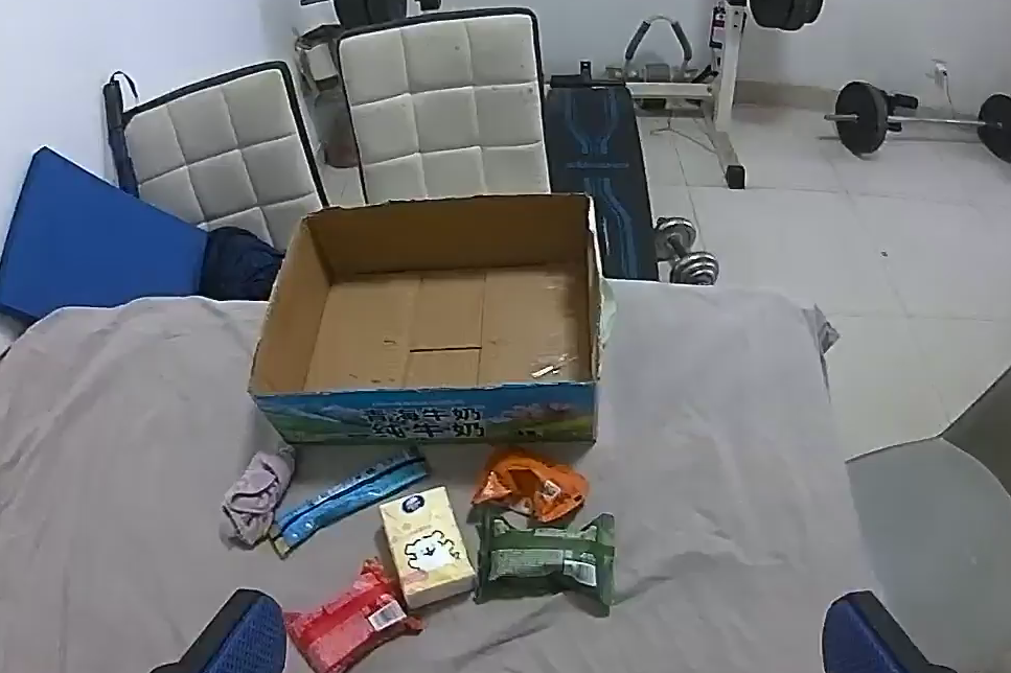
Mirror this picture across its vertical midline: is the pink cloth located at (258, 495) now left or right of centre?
Right
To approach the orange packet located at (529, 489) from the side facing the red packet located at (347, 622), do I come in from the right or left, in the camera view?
Left
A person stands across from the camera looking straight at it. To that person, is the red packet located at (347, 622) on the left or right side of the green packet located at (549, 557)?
Right
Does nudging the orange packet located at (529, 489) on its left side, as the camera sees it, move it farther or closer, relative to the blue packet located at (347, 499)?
Farther
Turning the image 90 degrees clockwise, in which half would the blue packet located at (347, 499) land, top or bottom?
Top
